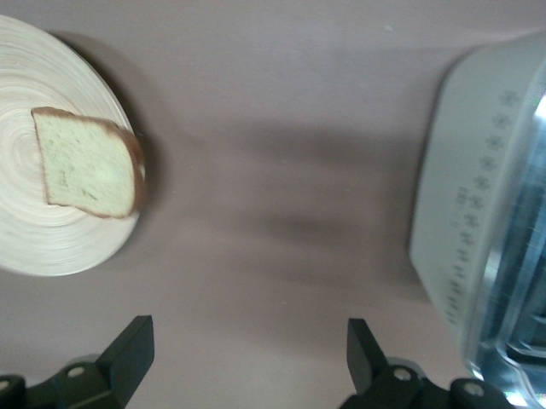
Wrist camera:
est. distance the surface at [141, 266] to the surface at [137, 70] ... 25cm.
the surface at [467, 208] depth ... 23cm.
the surface at [22, 348] z-depth ... 54cm.
the surface at [98, 76] z-depth ... 35cm.
the surface at [80, 158] depth (from camera) ... 36cm.
the surface at [141, 266] depth (from camera) ... 45cm.
the surface at [137, 70] range from camera ... 37cm.
sensor-to-surface at [317, 192] distance ... 38cm.
